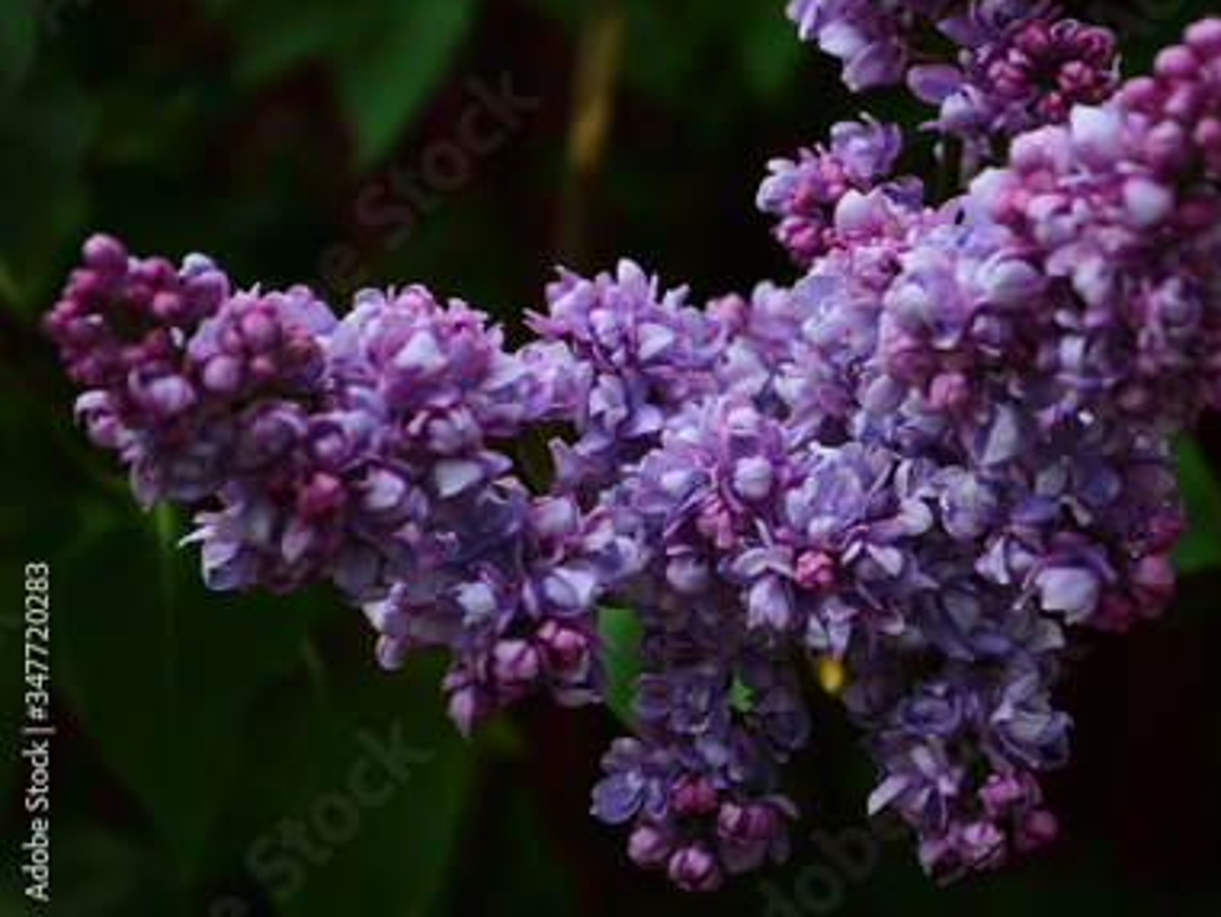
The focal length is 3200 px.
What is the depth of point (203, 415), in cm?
54.3
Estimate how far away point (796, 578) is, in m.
0.58
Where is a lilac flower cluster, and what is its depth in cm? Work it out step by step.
Position in the image: (347, 460)
Edges: (72, 280), (597, 639)
Apparent size = sqrt((597 - 72)^2 + (639 - 280)^2) = 636 px
Actual size: about 11.0 cm
Depth = focal length * actual size / apparent size = 3200 * 11.0 / 636 = 55.3 cm
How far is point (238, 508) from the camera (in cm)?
55.5
